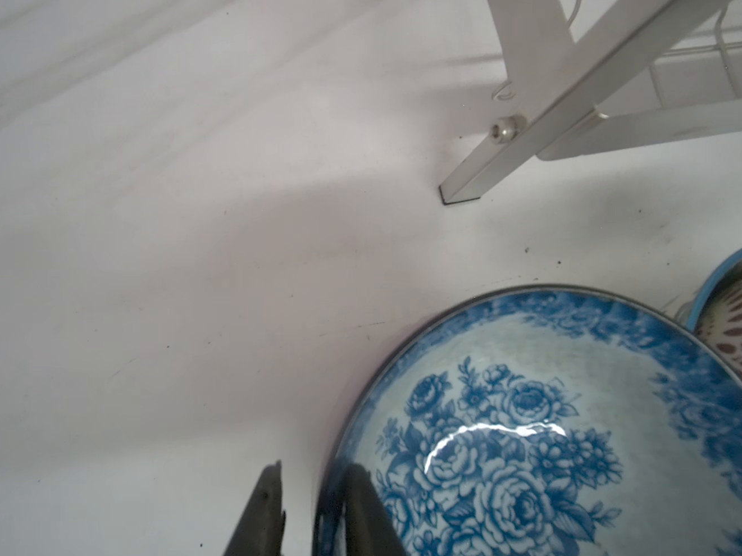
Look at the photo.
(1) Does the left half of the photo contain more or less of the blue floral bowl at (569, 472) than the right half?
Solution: Less.
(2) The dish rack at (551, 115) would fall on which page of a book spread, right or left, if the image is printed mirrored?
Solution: Left.
